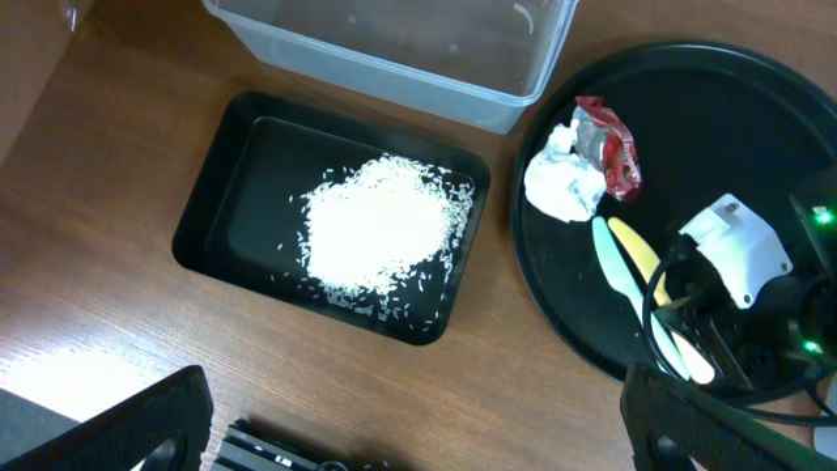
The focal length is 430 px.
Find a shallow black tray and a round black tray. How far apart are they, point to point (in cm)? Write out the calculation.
Shallow black tray: pixel (283, 139), depth ≈ 45.0 cm
Round black tray: pixel (730, 122), depth ≈ 44.1 cm
Difference across the image ≈ 47.1 cm
Depth difference = 45.0 - 44.1 = 0.9 cm
Straight-line distance = √(difference across the image² + depth difference²) = √(47.1² + 0.9²) = 47.1 cm
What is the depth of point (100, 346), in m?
0.418
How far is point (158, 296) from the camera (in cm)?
42.5
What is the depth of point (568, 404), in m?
0.400
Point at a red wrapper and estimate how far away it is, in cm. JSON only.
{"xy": [620, 164], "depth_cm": 39.3}
